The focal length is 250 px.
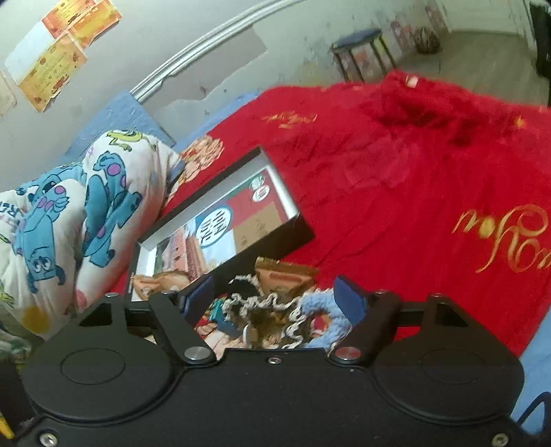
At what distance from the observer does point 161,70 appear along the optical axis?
1.04m

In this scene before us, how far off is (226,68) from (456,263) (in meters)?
1.35

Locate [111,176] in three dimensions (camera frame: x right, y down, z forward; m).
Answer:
(-0.368, -0.090, 0.493)

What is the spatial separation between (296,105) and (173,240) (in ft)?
1.38

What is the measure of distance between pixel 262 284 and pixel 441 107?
0.29 meters

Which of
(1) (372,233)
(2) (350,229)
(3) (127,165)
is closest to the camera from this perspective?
(1) (372,233)

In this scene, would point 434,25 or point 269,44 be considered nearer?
point 269,44

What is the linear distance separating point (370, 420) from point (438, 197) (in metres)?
0.23

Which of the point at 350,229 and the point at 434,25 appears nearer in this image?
the point at 350,229

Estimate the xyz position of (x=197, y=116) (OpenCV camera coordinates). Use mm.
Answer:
(-395, -514, 1211)

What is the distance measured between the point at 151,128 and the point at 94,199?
2.566ft

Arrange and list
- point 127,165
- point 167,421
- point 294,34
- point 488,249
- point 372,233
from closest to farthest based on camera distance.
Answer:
point 167,421 → point 488,249 → point 372,233 → point 127,165 → point 294,34

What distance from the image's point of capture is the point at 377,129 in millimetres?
341

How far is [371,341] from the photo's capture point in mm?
60

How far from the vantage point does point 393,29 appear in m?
1.43

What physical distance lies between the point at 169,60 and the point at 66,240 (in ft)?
3.34

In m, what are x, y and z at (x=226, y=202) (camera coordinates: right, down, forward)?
(-0.080, -0.024, 0.430)

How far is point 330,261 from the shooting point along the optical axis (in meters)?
0.24

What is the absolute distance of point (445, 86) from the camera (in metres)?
0.31

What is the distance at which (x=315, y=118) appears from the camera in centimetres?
47.0

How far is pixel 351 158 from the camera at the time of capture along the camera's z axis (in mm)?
329

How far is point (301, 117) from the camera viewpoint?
508 millimetres

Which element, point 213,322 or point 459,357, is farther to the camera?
point 213,322
